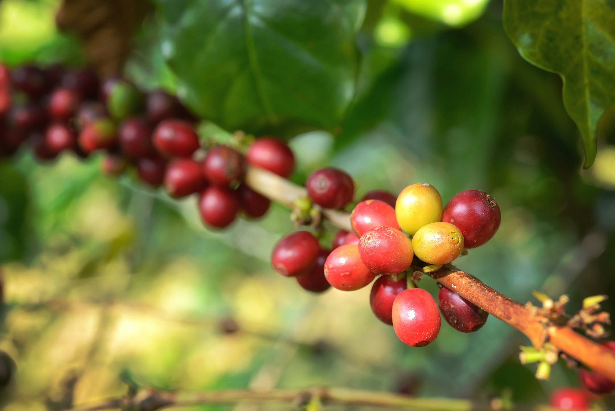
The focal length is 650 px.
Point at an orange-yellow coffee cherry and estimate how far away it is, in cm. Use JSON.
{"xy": [438, 243], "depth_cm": 15.2}
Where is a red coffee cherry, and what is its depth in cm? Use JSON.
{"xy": [473, 216], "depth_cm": 15.8}
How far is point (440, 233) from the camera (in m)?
0.153
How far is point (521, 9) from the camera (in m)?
0.185
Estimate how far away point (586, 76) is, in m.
0.185
